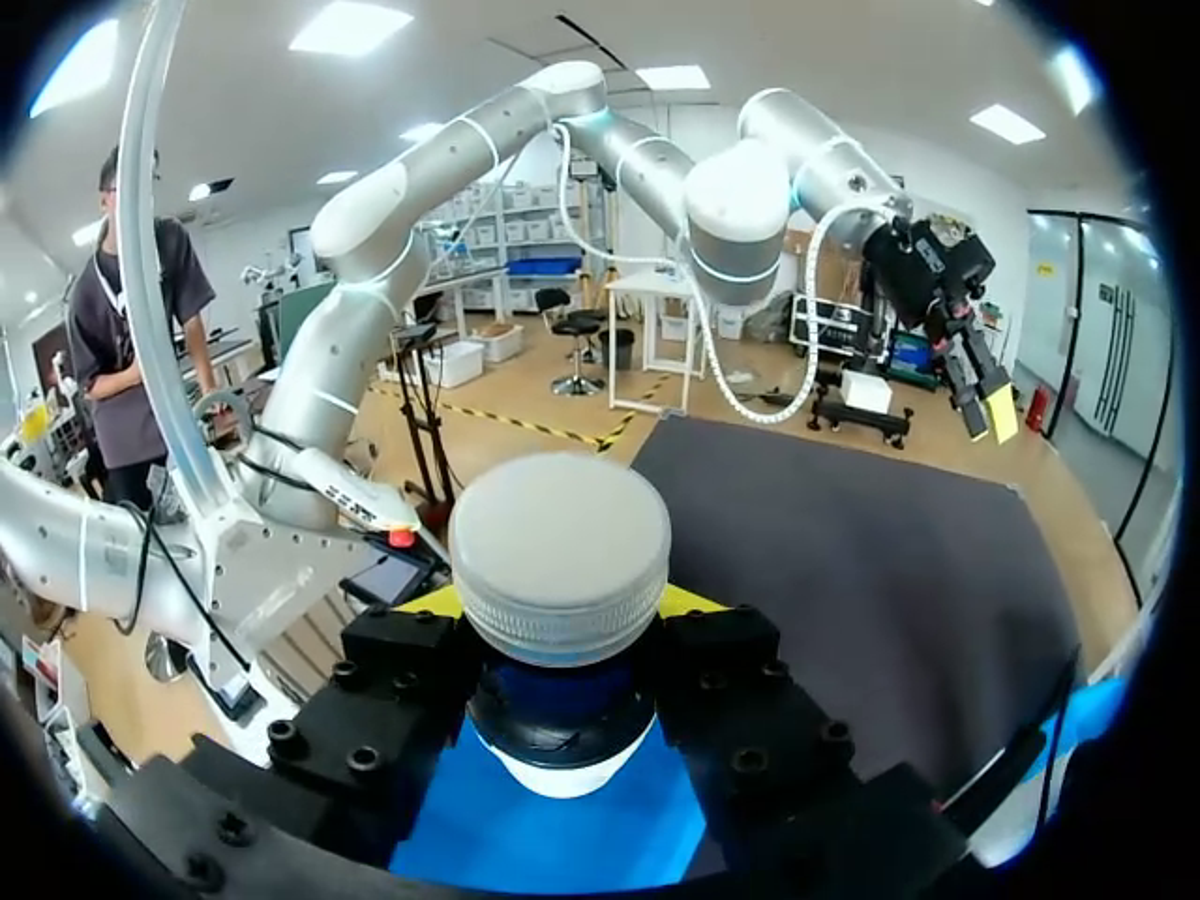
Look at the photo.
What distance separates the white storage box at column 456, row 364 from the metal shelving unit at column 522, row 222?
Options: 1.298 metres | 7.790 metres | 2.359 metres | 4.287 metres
2.359 metres
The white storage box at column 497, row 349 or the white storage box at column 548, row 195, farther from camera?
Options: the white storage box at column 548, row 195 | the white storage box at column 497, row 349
the white storage box at column 548, row 195
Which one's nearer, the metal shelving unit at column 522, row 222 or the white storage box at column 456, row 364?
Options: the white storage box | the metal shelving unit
the white storage box
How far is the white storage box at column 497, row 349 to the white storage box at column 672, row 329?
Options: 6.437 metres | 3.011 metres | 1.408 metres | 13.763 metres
1.408 metres
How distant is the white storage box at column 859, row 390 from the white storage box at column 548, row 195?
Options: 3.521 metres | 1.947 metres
3.521 metres
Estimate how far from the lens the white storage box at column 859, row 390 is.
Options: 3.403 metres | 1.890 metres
1.890 metres
